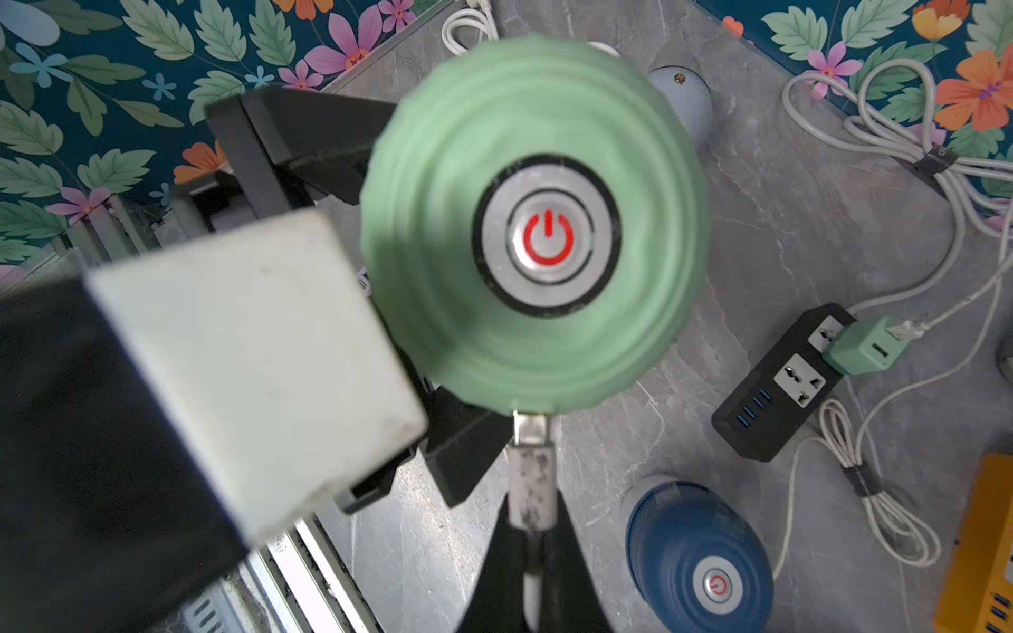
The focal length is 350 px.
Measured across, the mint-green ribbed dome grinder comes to 0.07 metres.
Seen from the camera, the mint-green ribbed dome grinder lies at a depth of 0.07 metres.
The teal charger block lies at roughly 0.28 metres from the camera.
